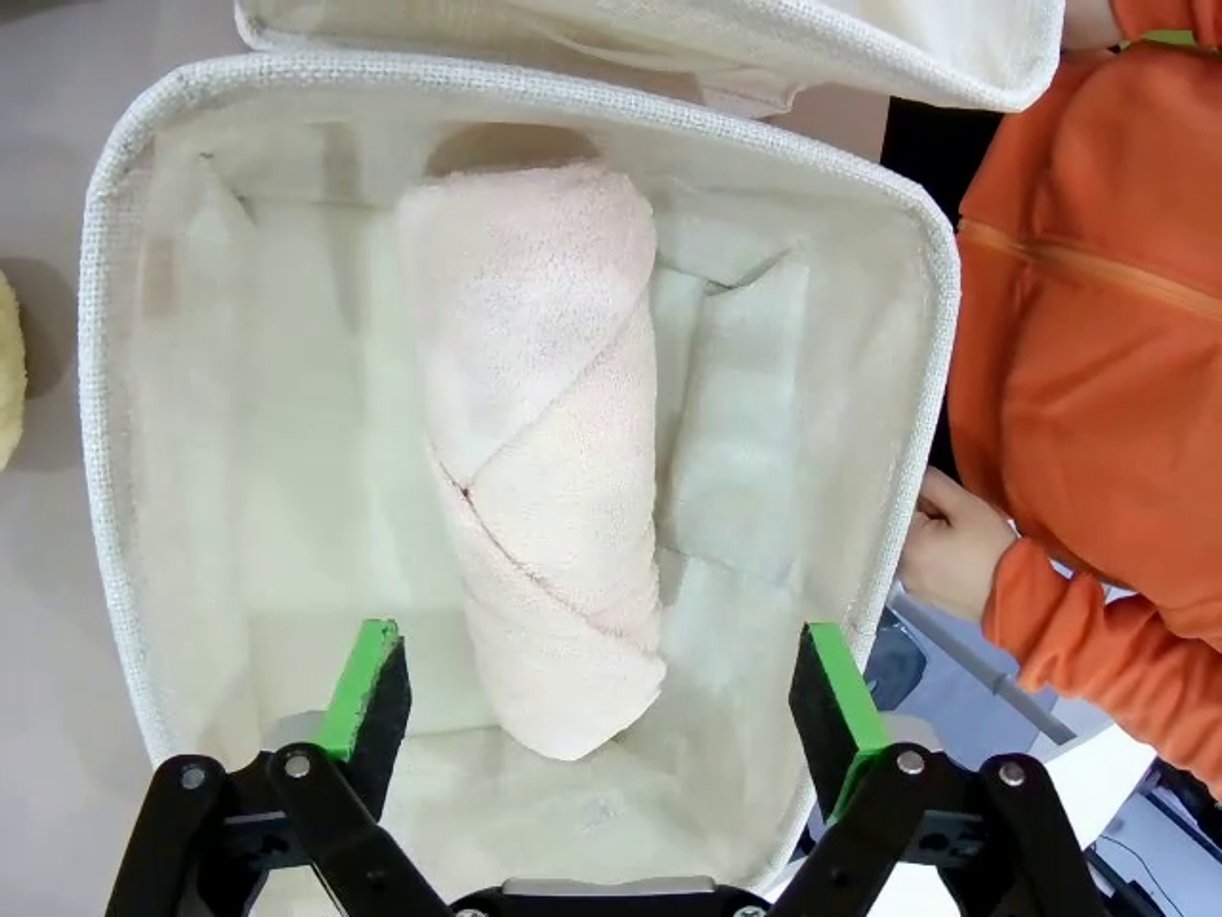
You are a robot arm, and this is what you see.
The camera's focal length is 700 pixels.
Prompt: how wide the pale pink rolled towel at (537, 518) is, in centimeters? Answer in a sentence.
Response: A grasp on the pale pink rolled towel at (537, 518) requires a jaw opening of about 7 cm.

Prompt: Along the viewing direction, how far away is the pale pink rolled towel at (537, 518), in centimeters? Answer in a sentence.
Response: The range from the camera to the pale pink rolled towel at (537, 518) is 21 cm.

